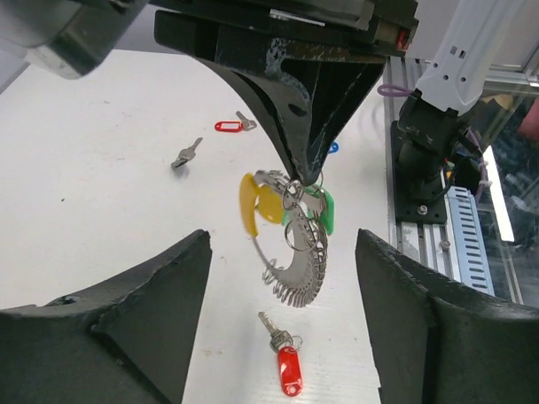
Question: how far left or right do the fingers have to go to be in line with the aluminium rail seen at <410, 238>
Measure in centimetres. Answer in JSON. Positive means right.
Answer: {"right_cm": 16.9}

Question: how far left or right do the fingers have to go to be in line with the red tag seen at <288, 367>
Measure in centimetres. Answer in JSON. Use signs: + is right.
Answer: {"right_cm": 0.4}

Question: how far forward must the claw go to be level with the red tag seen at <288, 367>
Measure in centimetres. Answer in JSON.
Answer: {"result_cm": 1.2}

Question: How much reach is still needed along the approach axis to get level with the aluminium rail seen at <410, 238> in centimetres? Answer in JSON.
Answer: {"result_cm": 17.4}

